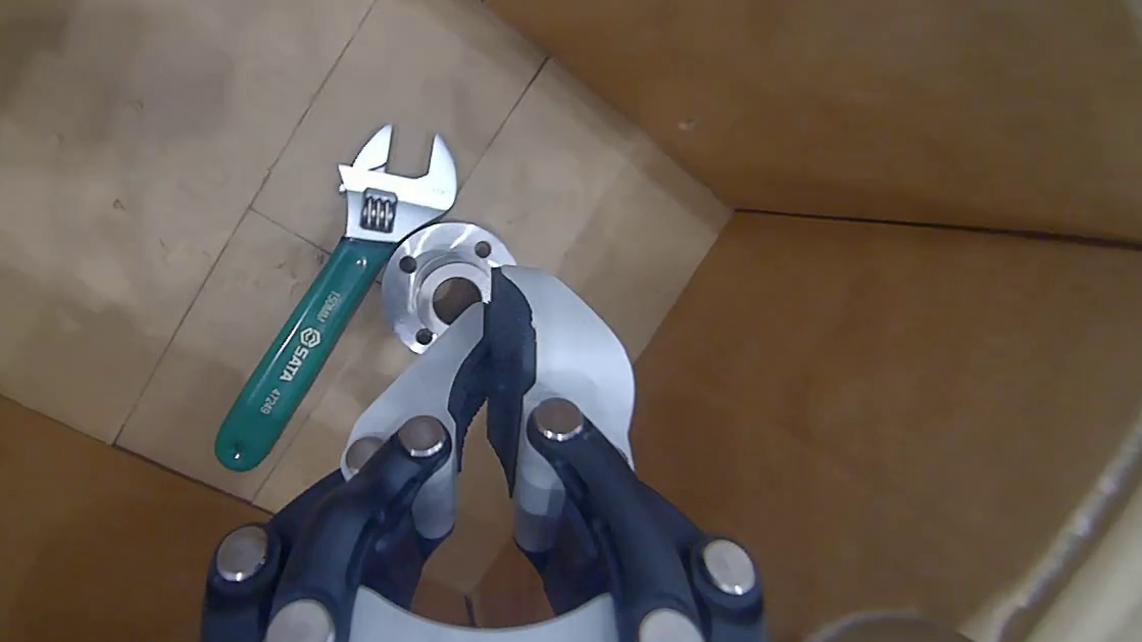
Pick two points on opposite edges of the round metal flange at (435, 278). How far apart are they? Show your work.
True size ~ 5.2 cm
Edge pixels: (387, 316), (492, 234)
Apparent size = sqrt((492 - 387)**2 + (316 - 234)**2) = 133 px
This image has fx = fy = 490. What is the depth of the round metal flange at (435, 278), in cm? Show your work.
Depth = focal length * true size / apparent size = 490 * 5.2 / 133 = 19.2 cm
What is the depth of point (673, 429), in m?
0.18
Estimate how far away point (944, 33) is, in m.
0.08
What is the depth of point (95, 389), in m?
0.18
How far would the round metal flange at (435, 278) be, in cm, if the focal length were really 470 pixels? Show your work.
Depth = focal length * true size / apparent size = 470 * 5.2 / 133 = 18.4 cm
